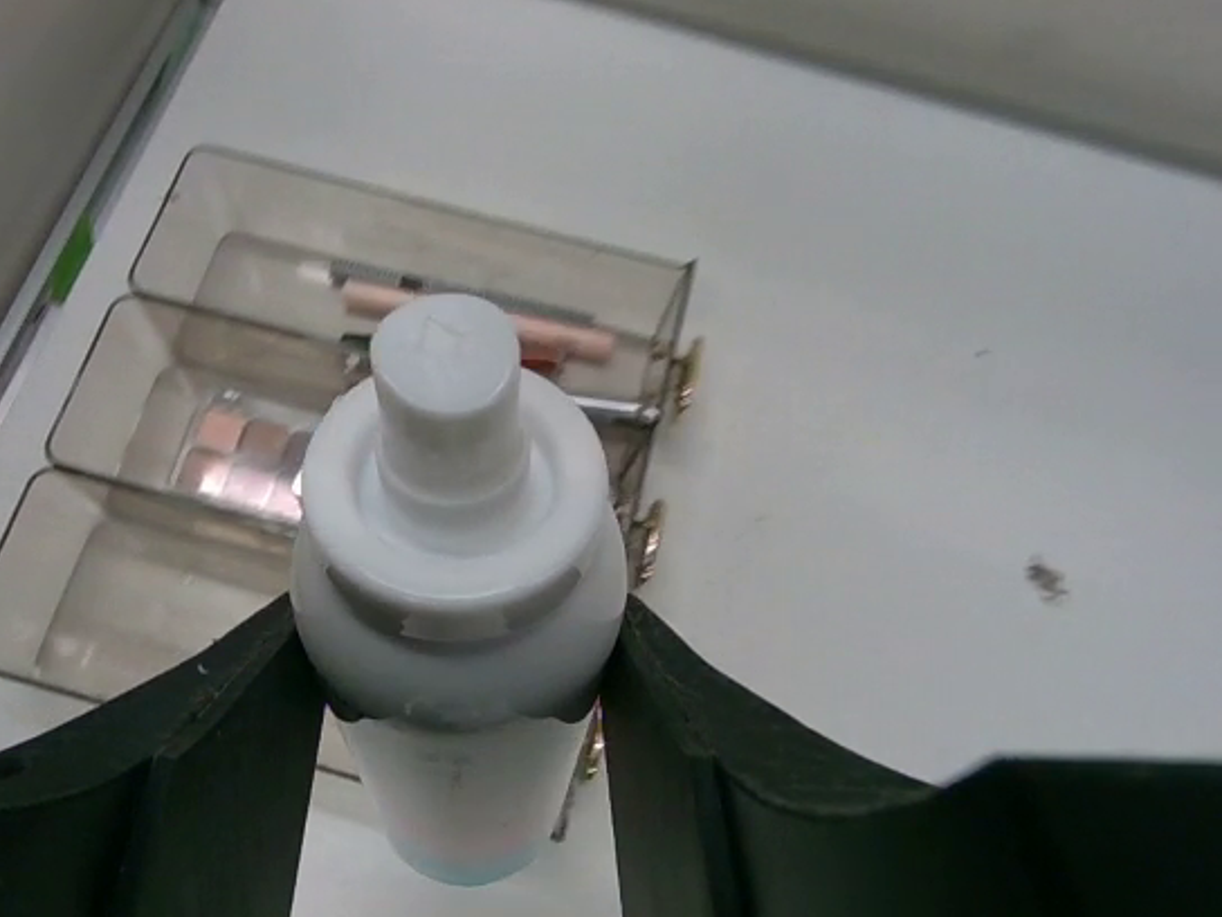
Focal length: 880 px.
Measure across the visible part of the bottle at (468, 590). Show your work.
True size ≈ 3.9 cm
Opposite edges: (294, 572), (622, 606)
Size in pixels = √((622 − 294)² + (606 − 572)²) = 330 px
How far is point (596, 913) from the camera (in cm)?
34.4
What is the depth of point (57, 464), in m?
0.330
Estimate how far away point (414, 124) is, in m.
0.465
